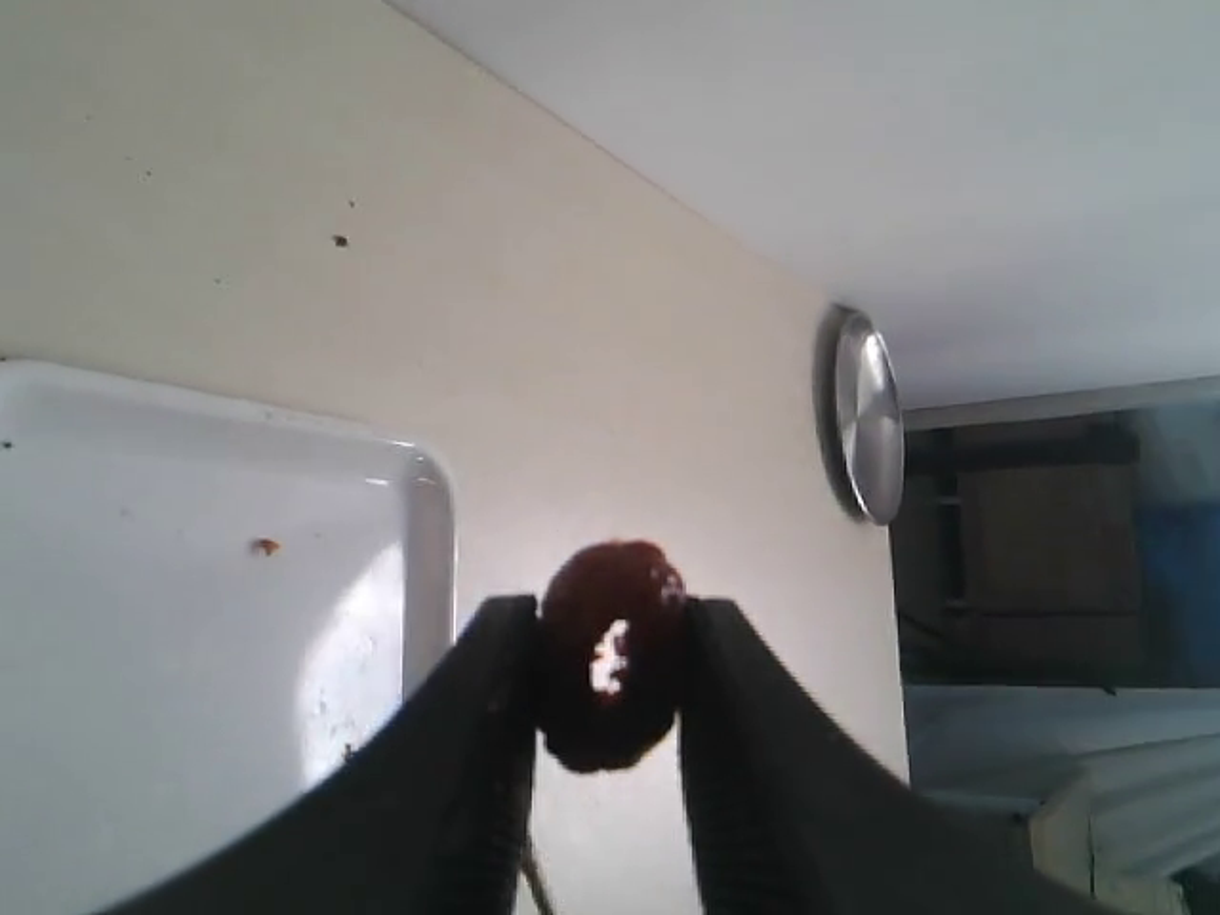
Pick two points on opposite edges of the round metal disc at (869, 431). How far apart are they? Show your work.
Actual span ≈ 20.0 cm
Endpoints: (849, 313), (886, 524)
Apparent span = √((886 - 849)² + (524 - 313)²) = 214 px
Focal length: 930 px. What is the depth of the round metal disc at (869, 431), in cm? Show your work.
Distance from the camera = focal length · actual span / apparent span = 930 · 20.0 / 214 = 86.9 cm
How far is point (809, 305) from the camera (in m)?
0.80
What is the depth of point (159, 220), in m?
0.29
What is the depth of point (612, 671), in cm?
10.7
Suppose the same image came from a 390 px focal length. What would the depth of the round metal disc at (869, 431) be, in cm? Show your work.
Distance from the camera = focal length · actual span / apparent span = 390 · 20.0 / 214 = 36.4 cm
